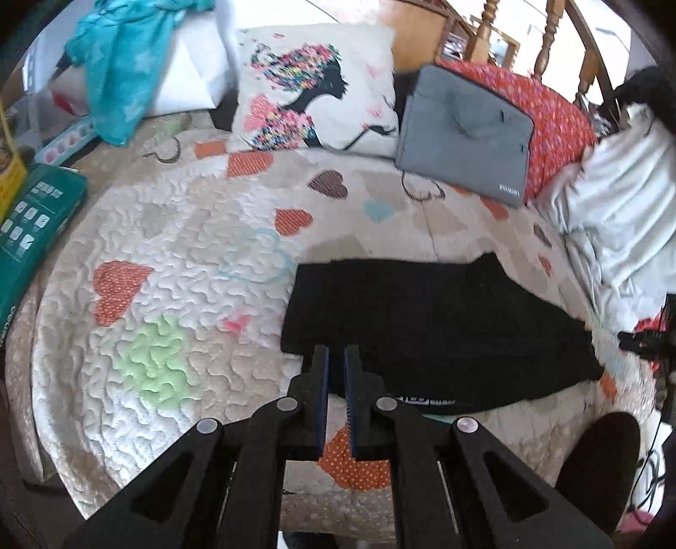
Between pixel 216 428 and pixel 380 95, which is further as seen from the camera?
pixel 380 95

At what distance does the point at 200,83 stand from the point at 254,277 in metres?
0.52

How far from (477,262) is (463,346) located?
137mm

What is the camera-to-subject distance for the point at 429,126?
47.6 cm

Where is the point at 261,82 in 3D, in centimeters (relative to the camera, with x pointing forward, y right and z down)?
(39.8, -15.4, -41.5)

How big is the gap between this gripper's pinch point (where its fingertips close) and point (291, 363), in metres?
0.12

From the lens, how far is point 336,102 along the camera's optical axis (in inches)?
16.91

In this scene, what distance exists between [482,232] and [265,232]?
0.40 meters

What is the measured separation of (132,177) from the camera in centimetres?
30.1

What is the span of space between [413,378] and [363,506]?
13.8cm

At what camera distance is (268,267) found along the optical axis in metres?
0.31

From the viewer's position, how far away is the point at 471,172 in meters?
0.52

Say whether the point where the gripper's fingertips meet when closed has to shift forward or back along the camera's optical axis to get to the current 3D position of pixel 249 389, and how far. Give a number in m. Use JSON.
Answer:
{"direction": "forward", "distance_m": 0.082}

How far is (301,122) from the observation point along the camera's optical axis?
1.439 ft

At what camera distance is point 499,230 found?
0.47 meters

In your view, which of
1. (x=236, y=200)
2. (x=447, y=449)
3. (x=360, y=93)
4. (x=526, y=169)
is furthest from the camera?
(x=526, y=169)

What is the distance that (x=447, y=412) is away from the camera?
22.7 centimetres

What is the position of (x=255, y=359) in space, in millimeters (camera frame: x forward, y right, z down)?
(231, -77, 71)

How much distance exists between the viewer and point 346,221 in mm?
396

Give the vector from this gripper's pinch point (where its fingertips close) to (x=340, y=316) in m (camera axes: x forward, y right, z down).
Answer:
(0.131, 0.005, -0.002)

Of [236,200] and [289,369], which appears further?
[236,200]

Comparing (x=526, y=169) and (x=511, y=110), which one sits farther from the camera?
(x=526, y=169)

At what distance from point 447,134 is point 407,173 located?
143 mm

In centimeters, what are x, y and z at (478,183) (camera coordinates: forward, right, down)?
(53.5, 34.7, -24.6)

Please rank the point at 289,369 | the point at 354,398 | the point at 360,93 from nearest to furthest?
the point at 354,398 < the point at 289,369 < the point at 360,93

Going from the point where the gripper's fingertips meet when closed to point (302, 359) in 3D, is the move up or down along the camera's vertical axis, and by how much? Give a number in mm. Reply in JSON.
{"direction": "down", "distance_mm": 37}

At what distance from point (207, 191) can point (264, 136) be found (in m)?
0.17
